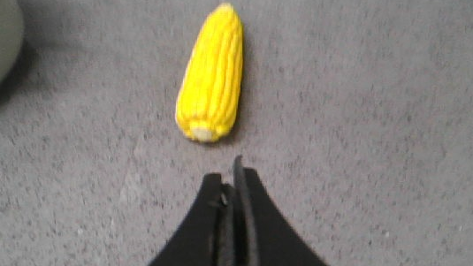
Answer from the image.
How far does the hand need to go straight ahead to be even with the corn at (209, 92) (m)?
0.237 metres
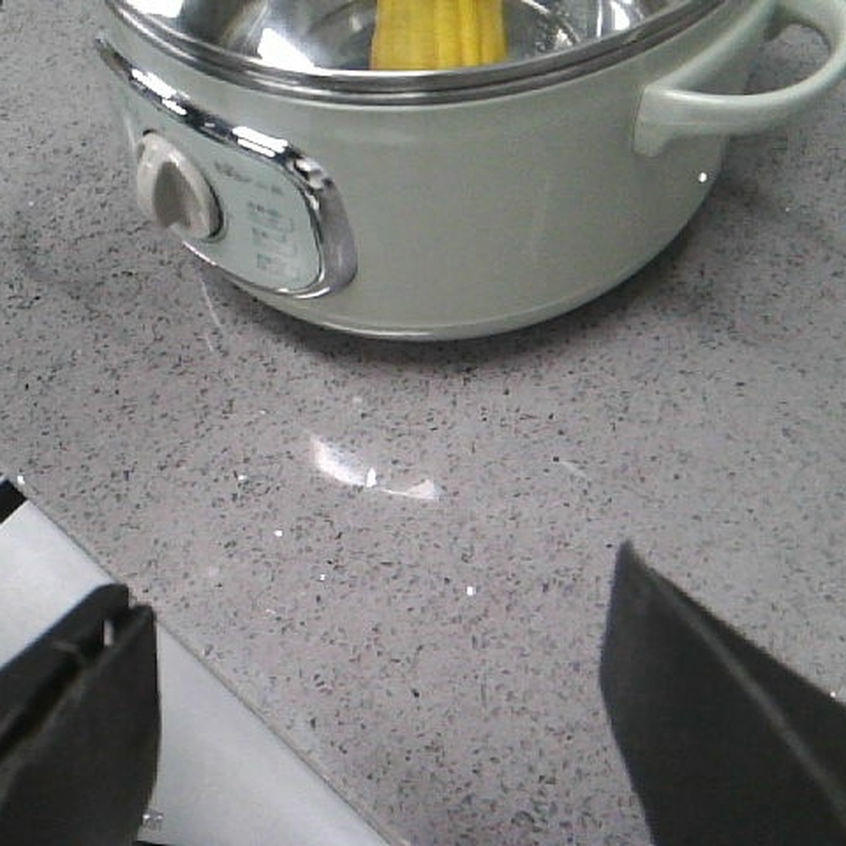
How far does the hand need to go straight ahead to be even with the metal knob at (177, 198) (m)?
0.204 metres
